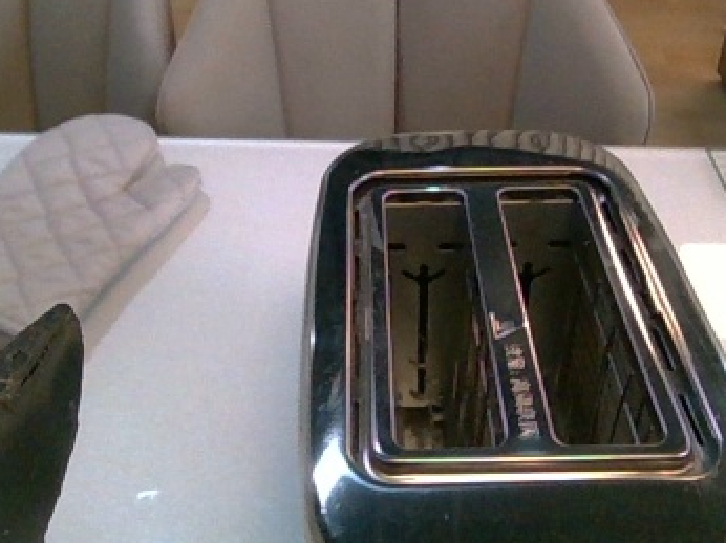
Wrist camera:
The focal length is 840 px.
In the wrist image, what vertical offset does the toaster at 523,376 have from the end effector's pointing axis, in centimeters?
15.7 cm down.
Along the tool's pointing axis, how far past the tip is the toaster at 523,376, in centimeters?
Approximately 15.1 cm.
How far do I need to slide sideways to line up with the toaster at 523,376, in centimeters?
5.4 cm right.
